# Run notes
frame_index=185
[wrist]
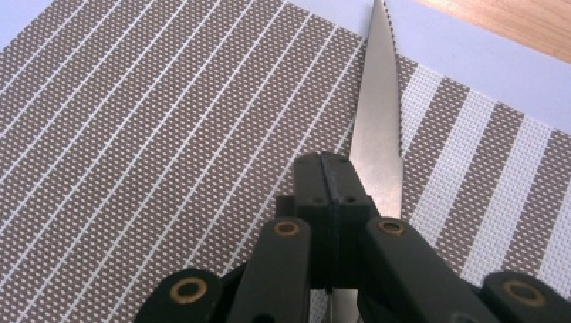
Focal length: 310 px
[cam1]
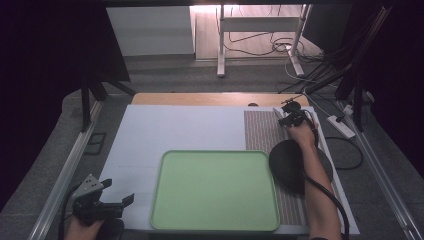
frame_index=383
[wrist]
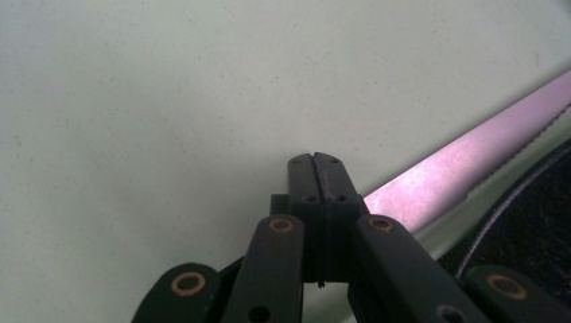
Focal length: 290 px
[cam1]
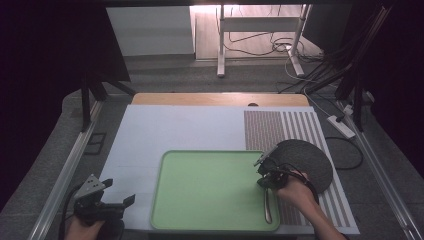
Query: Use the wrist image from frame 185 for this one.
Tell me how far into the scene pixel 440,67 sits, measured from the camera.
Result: 12.6 cm
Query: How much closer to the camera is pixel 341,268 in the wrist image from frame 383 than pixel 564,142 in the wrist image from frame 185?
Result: 4.2 cm
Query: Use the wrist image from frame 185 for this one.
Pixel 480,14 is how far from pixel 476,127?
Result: 5.5 cm
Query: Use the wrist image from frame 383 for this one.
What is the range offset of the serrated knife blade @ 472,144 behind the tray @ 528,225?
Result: 3.0 cm
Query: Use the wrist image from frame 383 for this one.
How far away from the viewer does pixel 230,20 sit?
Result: 11.8 cm
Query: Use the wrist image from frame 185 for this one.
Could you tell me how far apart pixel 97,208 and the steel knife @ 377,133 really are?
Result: 10.6 cm
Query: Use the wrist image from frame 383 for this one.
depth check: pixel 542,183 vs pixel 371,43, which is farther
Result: pixel 371,43
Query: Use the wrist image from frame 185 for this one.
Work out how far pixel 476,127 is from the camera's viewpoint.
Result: 11.9 cm
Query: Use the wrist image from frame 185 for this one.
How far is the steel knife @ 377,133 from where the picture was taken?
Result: 11.7 cm
